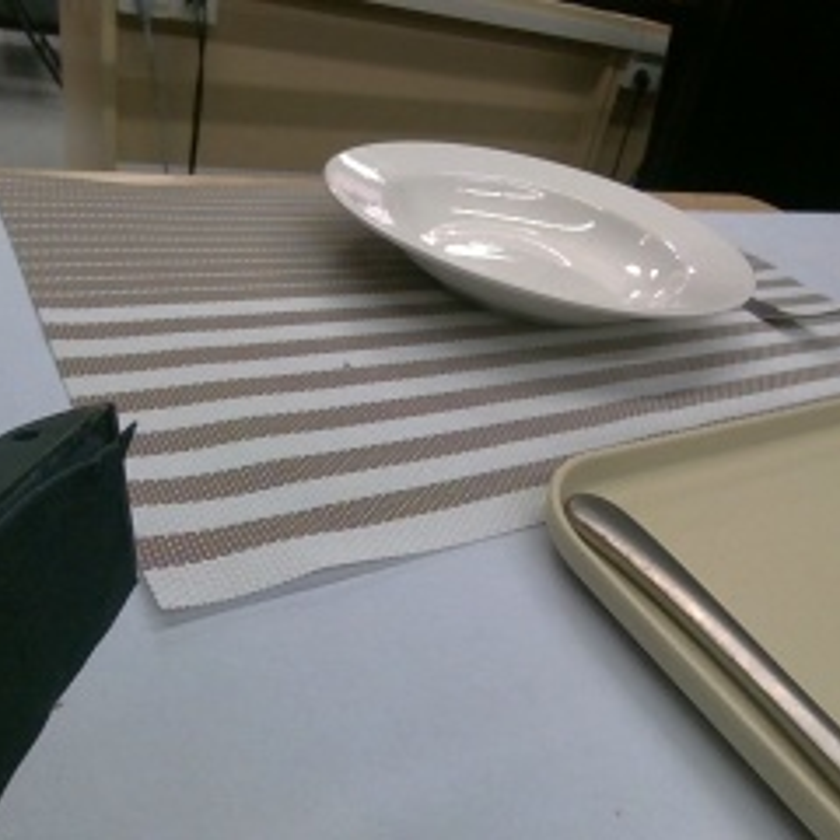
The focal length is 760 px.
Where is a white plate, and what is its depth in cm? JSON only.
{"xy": [547, 239], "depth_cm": 42.6}
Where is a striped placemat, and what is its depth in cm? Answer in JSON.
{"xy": [362, 411], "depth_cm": 25.9}
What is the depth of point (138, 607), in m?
0.173
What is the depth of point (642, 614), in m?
0.186
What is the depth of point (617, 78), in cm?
185.7
